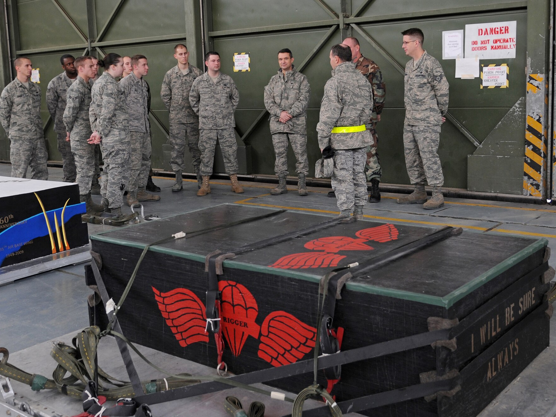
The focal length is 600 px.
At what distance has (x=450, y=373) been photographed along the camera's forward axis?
220cm

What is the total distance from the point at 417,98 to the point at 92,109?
383 centimetres

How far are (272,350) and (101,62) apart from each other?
27.2 feet

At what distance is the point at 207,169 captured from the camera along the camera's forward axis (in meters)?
8.82

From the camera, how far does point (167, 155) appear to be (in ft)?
35.4

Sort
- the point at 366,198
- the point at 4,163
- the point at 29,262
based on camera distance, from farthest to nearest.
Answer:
the point at 4,163 → the point at 366,198 → the point at 29,262

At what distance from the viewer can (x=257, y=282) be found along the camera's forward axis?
105 inches

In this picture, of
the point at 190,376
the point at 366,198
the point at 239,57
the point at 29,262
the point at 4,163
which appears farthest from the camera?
the point at 4,163

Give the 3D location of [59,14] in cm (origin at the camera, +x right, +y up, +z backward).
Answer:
(-452, 401, -1247)

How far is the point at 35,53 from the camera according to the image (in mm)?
13057

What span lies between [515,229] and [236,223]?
3683 mm

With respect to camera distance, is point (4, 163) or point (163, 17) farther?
point (4, 163)

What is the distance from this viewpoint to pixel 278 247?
2992mm

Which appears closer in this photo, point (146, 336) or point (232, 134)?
point (146, 336)

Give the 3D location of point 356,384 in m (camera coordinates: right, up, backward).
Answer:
(0.32, -0.72, -2.46)

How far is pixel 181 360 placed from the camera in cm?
309

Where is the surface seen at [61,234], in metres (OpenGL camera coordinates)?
(-1.95, -0.24, -5.42)

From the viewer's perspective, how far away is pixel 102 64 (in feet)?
29.7

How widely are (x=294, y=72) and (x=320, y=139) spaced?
2.77 m

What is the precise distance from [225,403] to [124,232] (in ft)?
4.11

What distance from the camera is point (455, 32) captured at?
7.82m

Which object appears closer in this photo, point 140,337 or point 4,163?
point 140,337

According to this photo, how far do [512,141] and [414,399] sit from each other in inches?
237
